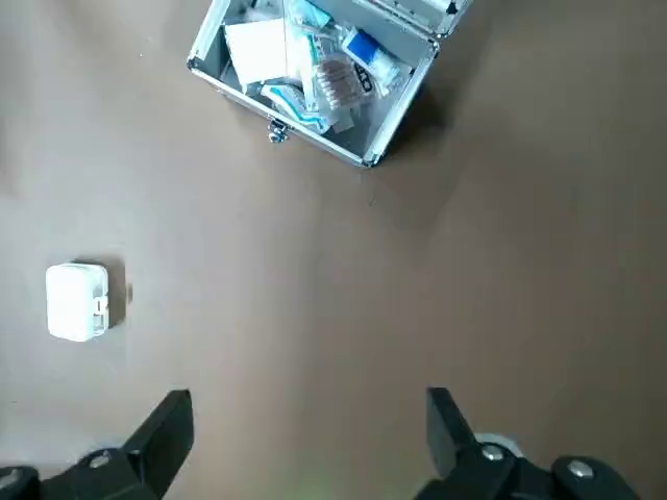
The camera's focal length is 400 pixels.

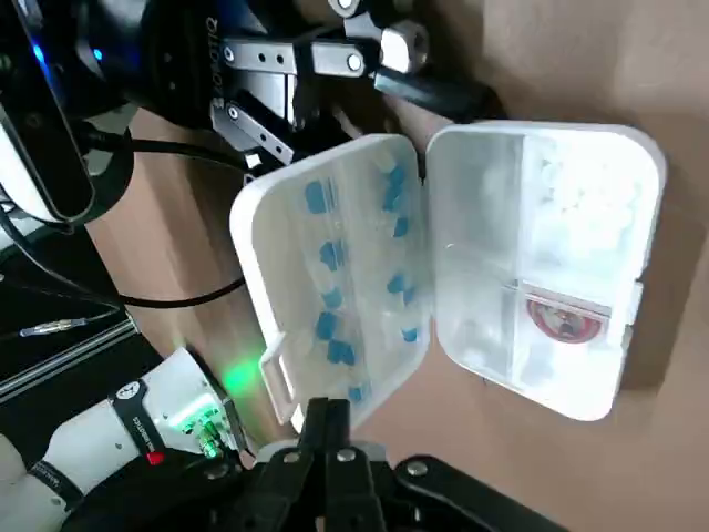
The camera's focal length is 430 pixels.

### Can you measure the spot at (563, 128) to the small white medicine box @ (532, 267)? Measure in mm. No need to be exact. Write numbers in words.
forty-nine millimetres

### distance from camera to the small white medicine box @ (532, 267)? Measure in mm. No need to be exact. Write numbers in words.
one hundred fifty-two millimetres

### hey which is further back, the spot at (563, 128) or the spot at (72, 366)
the spot at (72, 366)

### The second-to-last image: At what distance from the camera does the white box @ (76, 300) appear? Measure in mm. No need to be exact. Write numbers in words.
five hundred eighty millimetres

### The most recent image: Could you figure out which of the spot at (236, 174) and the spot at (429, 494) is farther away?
the spot at (236, 174)

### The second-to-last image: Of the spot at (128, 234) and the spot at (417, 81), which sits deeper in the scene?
the spot at (128, 234)

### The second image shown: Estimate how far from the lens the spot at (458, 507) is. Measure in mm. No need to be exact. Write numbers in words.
eighty-eight millimetres

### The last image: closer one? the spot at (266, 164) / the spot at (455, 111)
the spot at (455, 111)

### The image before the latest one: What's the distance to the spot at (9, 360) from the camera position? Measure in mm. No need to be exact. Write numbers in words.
six hundred forty-five millimetres

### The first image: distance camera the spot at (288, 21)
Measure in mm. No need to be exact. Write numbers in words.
five hundred millimetres

